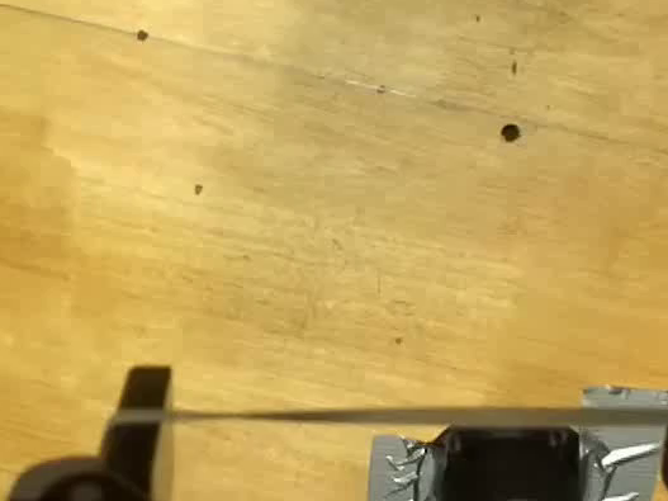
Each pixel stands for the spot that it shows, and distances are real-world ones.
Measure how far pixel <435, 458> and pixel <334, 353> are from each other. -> 91 millimetres
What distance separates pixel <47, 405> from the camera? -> 582 millimetres
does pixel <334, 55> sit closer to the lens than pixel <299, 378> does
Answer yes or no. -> yes
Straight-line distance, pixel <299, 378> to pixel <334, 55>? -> 194 millimetres
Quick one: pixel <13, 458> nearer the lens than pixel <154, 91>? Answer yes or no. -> no
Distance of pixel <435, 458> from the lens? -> 566 millimetres
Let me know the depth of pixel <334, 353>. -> 547 millimetres
